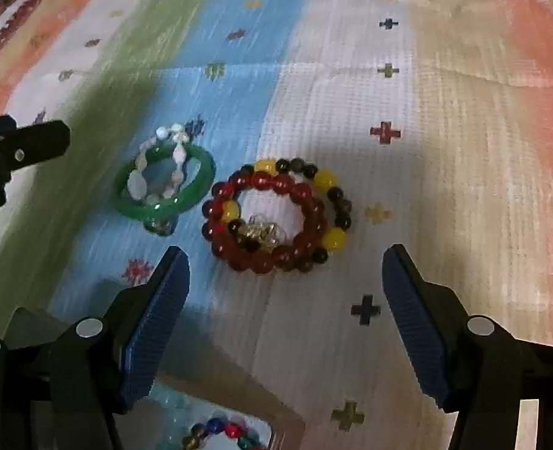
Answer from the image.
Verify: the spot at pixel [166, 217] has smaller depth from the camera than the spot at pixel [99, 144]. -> Yes.
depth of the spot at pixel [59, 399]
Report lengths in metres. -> About 0.057 meters.
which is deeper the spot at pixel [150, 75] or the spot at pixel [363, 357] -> Probably the spot at pixel [150, 75].
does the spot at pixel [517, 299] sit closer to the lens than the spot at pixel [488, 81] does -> Yes.
